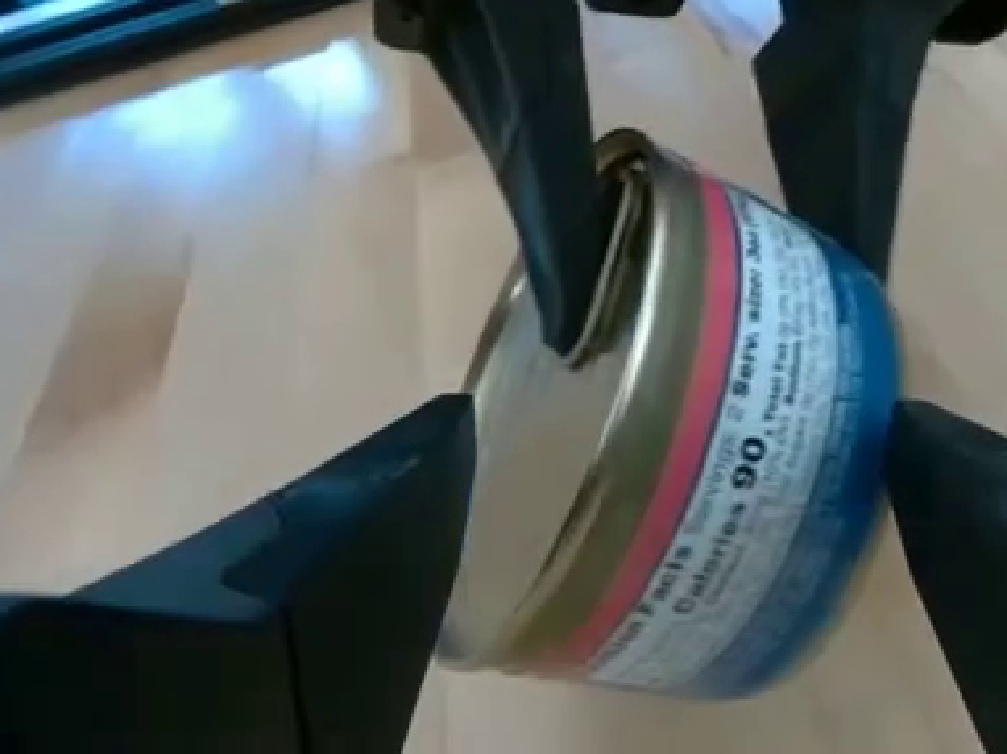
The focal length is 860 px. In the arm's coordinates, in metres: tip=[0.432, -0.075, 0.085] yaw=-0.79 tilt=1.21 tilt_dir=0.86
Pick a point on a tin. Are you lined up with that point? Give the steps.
Tin: pixel (676, 452)
Where the gripper would land, going straight down: (684, 436)
Gap right in the image ≈ -0.001 m
Gap up in the image ≈ -0.005 m
Image right, in the arm's axes = (cos(yaw), sin(yaw)) = (cos(-0.79), sin(-0.79)) = (0.704, -0.710)
Image up, in the arm's axes = (-sin(yaw), cos(yaw)) = (0.710, 0.704)
Move = gap right × image right + gap up × image up = -0.001 × (0.704, -0.710) + (-0.005) × (0.710, 0.704) = (-0.004, -0.003) m
Target = tip + move = (0.432, -0.075) + (-0.004, -0.003) = (0.428, -0.078) m
Length of the move = √((-0.004)² + (-0.003)²) = 0.005 m
Lined up (within 0.02 m)? 0.005 < 0.02, so yes
